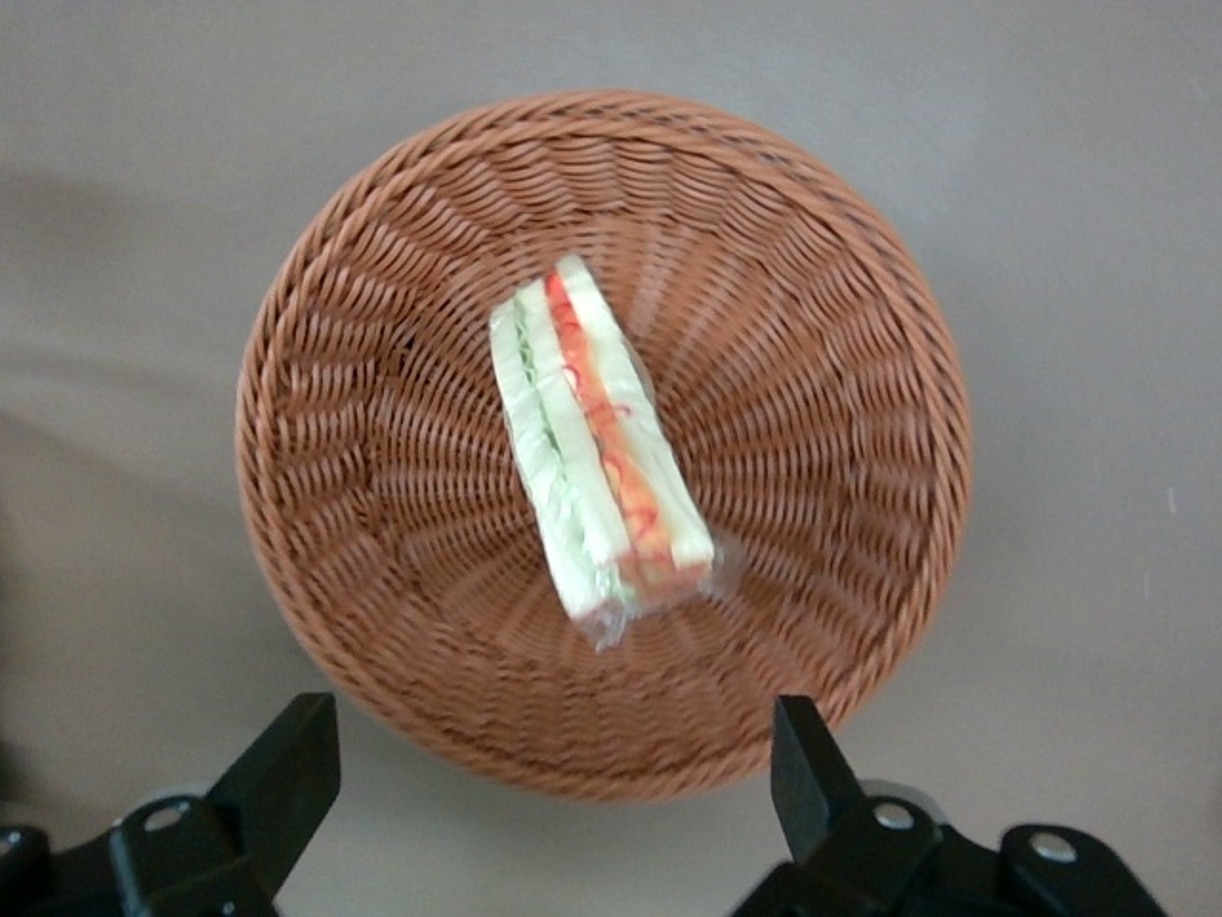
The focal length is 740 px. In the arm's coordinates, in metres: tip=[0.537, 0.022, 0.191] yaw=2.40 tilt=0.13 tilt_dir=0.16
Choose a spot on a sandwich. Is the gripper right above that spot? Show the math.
Sandwich: pixel (596, 449)
Where the gripper would land: (589, 594)
Error right in the picture ≈ 0.000 m
Error up in the picture ≈ 0.037 m
Picture right, in the arm's axes = (cos(yaw), sin(yaw)) = (cos(2.40), sin(2.40)) = (-0.737, 0.675)
Picture up, in the arm's axes = (-sin(yaw), cos(yaw)) = (-0.675, -0.737)
Move = error right * picture right + error up * picture up = 0.000 * (-0.737, 0.675) + 0.037 * (-0.675, -0.737) = (-0.025, -0.027) m
Target = tip + move = (0.537, 0.022) + (-0.025, -0.027) = (0.512, -0.005) m
Distance to move = sqrt((-0.025)^2 + (-0.027)^2) = 0.037 m
Lined up (within 0.02 m)? 0.037 >= 0.02, so no
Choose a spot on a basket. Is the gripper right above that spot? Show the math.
Basket: pixel (365, 344)
Where the gripper would land: (589, 594)
Error right in the picture ≈ -0.106 m
Error up in the picture ≈ 0.063 m
Picture right, in the arm's axes = (cos(yaw), sin(yaw)) = (cos(2.40), sin(2.40)) = (-0.737, 0.675)
Picture up, in the arm's axes = (-sin(yaw), cos(yaw)) = (-0.675, -0.737)
Move = error right * picture right + error up * picture up = -0.106 * (-0.737, 0.675) + 0.063 * (-0.675, -0.737) = (0.036, -0.118) m
Target = tip + move = (0.537, 0.022) + (0.036, -0.118) = (0.573, -0.096) m
Distance to move = sqrt(0.036^2 + (-0.118)^2) = 0.123 m
Lined up (within 0.02 m)? 0.123 >= 0.02, so no
